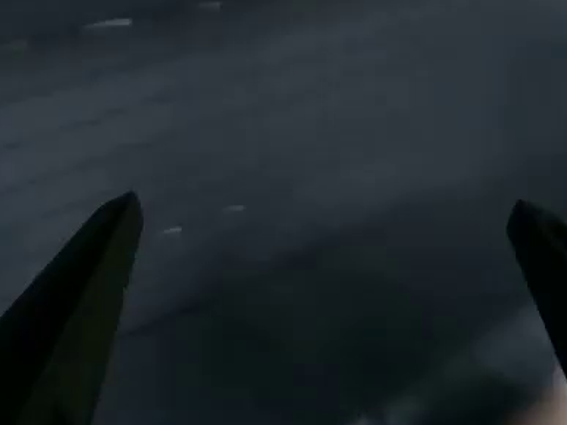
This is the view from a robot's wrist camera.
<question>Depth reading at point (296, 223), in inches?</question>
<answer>Approximately 17.3 inches</answer>
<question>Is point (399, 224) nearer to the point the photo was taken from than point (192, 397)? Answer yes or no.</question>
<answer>No</answer>
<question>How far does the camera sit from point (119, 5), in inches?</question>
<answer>Approximately 11.0 inches</answer>
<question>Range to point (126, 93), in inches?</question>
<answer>Approximately 12.1 inches</answer>
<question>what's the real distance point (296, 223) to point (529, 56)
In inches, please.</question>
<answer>Approximately 11.1 inches</answer>
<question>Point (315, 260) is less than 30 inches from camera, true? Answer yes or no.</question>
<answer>Yes</answer>
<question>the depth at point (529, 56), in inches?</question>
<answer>Approximately 18.6 inches</answer>
